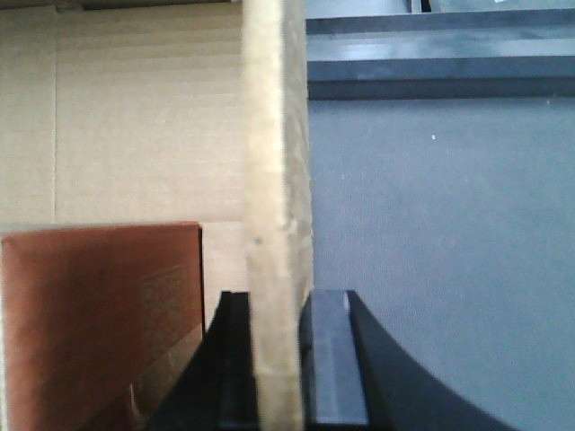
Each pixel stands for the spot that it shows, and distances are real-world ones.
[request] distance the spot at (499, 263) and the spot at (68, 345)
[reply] approx. 50.9cm
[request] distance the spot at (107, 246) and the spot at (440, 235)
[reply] approx. 48.4cm
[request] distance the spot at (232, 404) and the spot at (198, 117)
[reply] approx. 22.8cm
